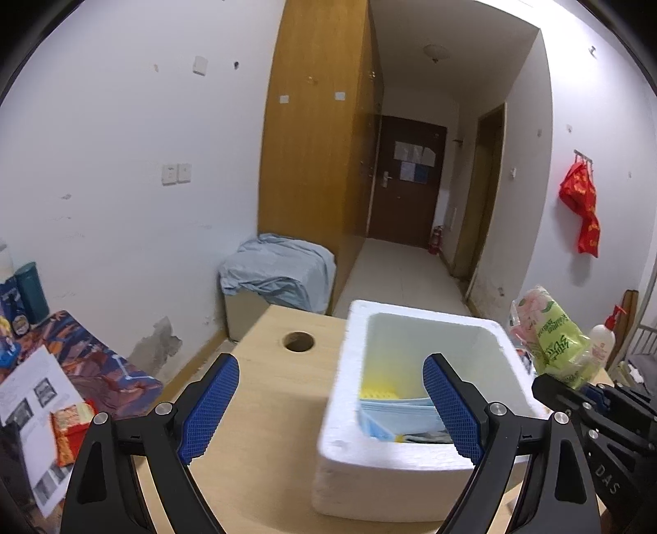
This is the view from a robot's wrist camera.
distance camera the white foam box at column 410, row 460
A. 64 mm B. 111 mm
B. 111 mm

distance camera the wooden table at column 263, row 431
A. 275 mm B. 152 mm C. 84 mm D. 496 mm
A. 275 mm

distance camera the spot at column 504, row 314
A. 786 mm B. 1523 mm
B. 1523 mm

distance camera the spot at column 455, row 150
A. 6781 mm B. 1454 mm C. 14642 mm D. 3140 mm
D. 3140 mm

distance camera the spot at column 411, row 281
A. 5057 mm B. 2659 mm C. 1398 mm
B. 2659 mm

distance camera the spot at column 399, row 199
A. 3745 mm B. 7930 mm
A. 3745 mm

